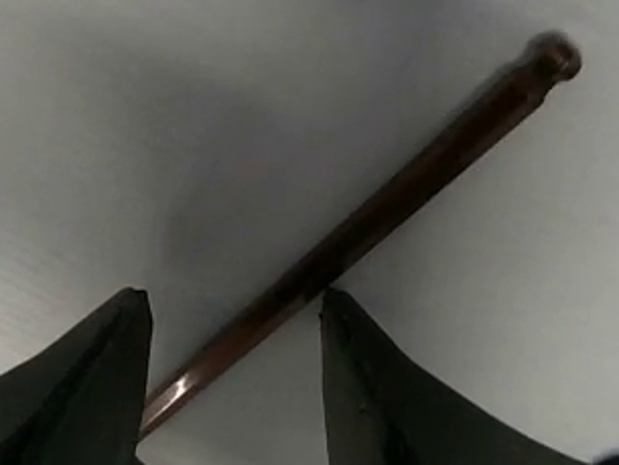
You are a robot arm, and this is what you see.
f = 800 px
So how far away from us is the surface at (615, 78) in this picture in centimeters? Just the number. 11.2
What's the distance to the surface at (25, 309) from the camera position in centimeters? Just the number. 16.1
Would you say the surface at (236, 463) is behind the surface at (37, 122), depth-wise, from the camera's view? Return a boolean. True
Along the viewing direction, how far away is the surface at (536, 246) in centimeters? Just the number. 13.2
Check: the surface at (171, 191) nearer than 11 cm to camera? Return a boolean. False
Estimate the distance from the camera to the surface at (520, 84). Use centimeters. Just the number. 11.4
